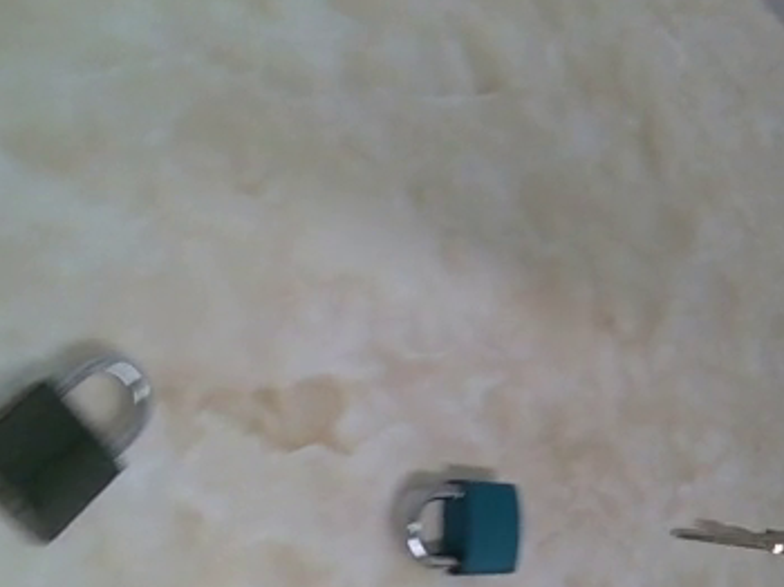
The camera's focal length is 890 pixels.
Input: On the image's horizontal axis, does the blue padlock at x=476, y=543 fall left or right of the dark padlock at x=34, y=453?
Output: right
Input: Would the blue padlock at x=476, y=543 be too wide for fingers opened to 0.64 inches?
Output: yes
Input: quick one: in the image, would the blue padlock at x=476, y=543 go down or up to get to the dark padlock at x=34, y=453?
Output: up
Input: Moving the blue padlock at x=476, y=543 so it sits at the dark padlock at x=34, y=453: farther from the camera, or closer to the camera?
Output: closer
